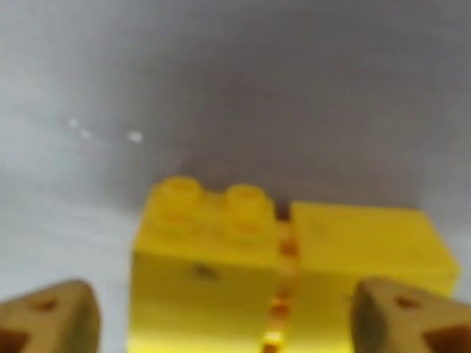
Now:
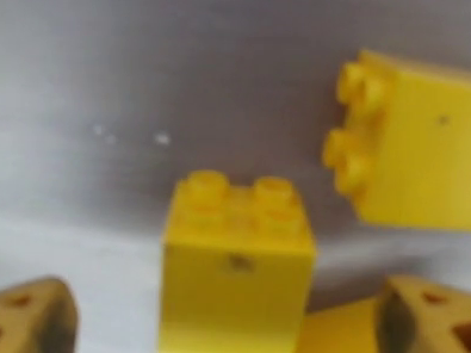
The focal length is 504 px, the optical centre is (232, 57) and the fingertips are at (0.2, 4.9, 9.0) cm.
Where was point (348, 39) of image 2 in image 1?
[328, 56]
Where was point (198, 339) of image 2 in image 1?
[162, 340]
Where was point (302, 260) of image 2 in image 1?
[267, 273]
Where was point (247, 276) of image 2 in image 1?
[212, 284]
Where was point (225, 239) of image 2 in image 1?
[194, 249]
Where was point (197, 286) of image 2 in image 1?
[163, 292]
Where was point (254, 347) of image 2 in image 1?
[216, 352]
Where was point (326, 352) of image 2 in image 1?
out of view
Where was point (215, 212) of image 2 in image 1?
[186, 221]
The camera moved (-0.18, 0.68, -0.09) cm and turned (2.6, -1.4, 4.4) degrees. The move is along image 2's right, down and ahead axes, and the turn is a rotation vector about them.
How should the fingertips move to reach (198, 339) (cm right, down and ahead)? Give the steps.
Match in image 1: (162, 340)
Lens distortion: too large to triangulate
Estimated depth ≈ 9.6 cm
Right of the camera ≈ -0.7 cm
Down from the camera ≈ 6.2 cm
Offset = (right, down, depth) - fingertips = (-0.7, 6.2, 9.6) - (0.2, 4.9, 9.0) = (-0.9, 1.3, 0.6) cm
Between the fingers? maybe
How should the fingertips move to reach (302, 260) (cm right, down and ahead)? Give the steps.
Match in image 1: (267, 273)
Lens distortion: small
Corrected for the turn = (267, 273) rotated by (-2.6, 1.4, -4.4) degrees = (298, 297)
Disparity in y = 297 - 260 = 37 px
Pixels from centre = 297 - 57 = 240 px
Depth = (focal length * move down - pixels from centre * move ahead) / disparity = (504 * 0.68 - 240 * (-0.09)) / 37 = (342.72 - (-21.6)) / 37 = 364.32 / 37 = 9.8 cm
Right of the camera ≈ 1.5 cm
Down from the camera ≈ 4.3 cm
Offset = (right, down, depth) - fingertips = (1.5, 4.3, 9.8) - (0.2, 4.9, 9.0) = (1.3, -0.6, 0.8) cm
Between the fingers? maybe
